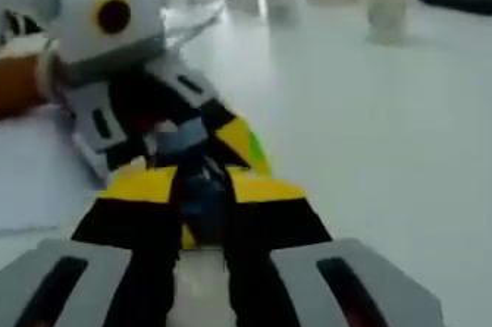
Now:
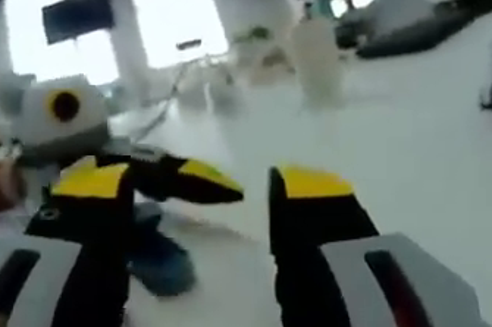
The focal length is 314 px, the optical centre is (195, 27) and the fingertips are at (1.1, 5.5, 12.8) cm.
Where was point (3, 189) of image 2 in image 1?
[38, 86]
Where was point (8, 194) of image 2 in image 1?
[43, 91]
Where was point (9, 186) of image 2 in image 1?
[45, 84]
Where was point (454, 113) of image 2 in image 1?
out of view
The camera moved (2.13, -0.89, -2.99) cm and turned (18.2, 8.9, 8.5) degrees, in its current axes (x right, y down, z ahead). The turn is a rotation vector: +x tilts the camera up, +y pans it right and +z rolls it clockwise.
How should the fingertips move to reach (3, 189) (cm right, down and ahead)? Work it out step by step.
Match in image 1: (38, 86)
Lens distortion: too large to triangulate
Estimated depth ≈ 24.8 cm
Right of the camera ≈ -20.0 cm
Down from the camera ≈ 16.9 cm
Offset = (right, down, depth) - fingertips = (-20.0, 16.9, 24.8) - (1.1, 5.5, 12.8) = (-21.1, 11.4, 12.0) cm
Would closing now pinch that exact spot? no
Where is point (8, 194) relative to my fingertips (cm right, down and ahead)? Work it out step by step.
Match in image 1: (43, 91)
Lens distortion: too large to triangulate
Estimated depth ≈ 24.6 cm
Right of the camera ≈ -19.4 cm
Down from the camera ≈ 17.2 cm
Offset = (right, down, depth) - fingertips = (-19.4, 17.2, 24.6) - (1.1, 5.5, 12.8) = (-20.5, 11.7, 11.8) cm
Would closing now pinch that exact spot? no
